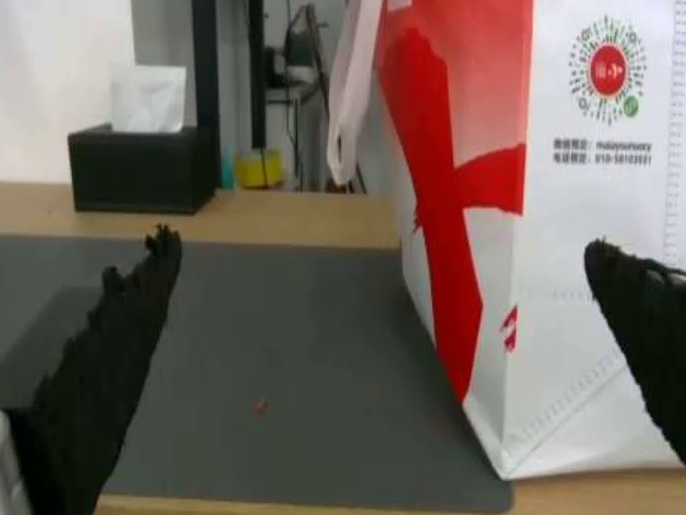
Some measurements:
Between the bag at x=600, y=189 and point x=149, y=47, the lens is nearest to the bag at x=600, y=189.
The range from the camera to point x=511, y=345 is 0.306 meters.
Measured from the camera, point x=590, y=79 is 0.279 meters away.
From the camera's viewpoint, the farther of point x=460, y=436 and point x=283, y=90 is point x=283, y=90.
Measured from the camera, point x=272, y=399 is 0.395 meters away.
